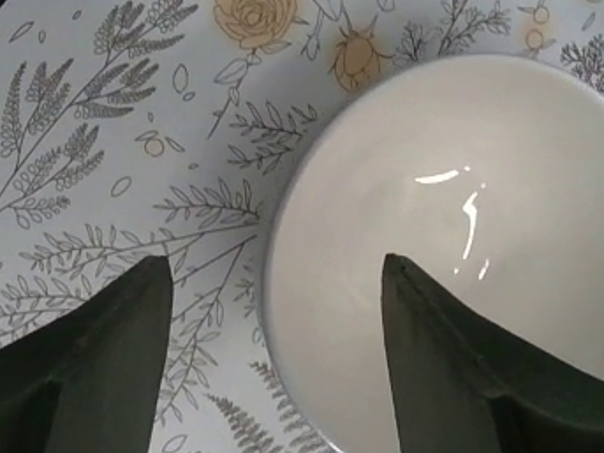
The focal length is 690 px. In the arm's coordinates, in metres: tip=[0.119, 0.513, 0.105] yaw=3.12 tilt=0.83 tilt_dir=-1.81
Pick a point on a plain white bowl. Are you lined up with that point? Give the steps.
Plain white bowl: pixel (488, 170)
Spot straight below the gripper: (218, 223)
Error right in the image ≈ 0.085 m
Error up in the image ≈ 0.018 m
Image right, in the arm's axes = (cos(yaw), sin(yaw)) = (cos(3.12), sin(3.12)) = (-1.000, 0.022)
Image up, in the arm's axes = (-sin(yaw), cos(yaw)) = (-0.022, -1.000)
Move = error right × image right + error up × image up = 0.085 × (-1.000, 0.022) + 0.018 × (-0.022, -1.000) = (-0.085, -0.016) m
Target = tip + move = (0.119, 0.513) + (-0.085, -0.016) = (0.034, 0.497) m
Length of the move = √((-0.085)² + (-0.016)²) = 0.086 m
Lined up (within 0.02 m)? 0.086 ≥ 0.02, so no
